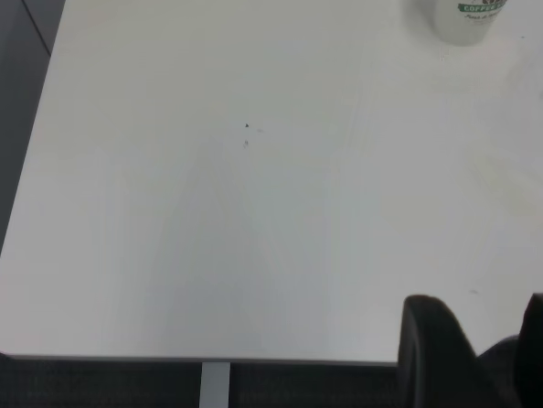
Q: I'm trying to tell which is farther from the camera, pixel column 314, row 225 or pixel column 215, row 68.
A: pixel column 215, row 68
Q: Of pixel column 522, row 372 and pixel column 493, row 86, which one is farther from the camera?
A: pixel column 493, row 86
Q: How far away does pixel column 34, row 312 sit from the point where this was shot in mm?
A: 476
Q: How far is it from pixel column 215, row 68 over to pixel column 34, row 312 in mm?
A: 300
Q: Is the distance from the camera to pixel column 464, row 342 greater than the distance to pixel column 82, row 241? Reply YES or NO.
A: NO.
Q: I want to know how far pixel column 314, row 225 is from pixel column 522, row 372. Report lengths in mm.
A: 385
